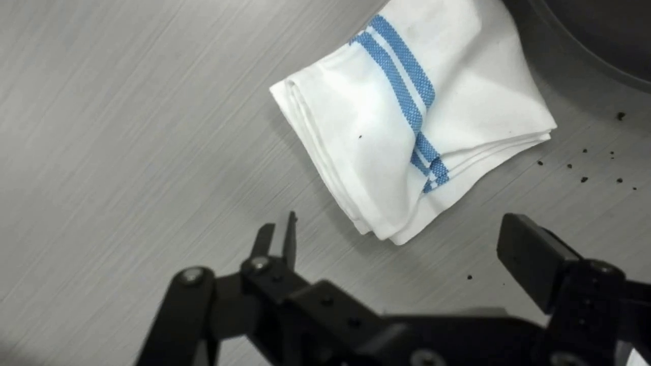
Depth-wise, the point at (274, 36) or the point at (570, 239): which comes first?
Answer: The point at (274, 36)
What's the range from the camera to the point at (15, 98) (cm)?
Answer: 29.5 centimeters
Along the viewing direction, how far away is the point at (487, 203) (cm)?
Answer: 31.4 centimeters
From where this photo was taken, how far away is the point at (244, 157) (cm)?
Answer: 30.7 centimeters
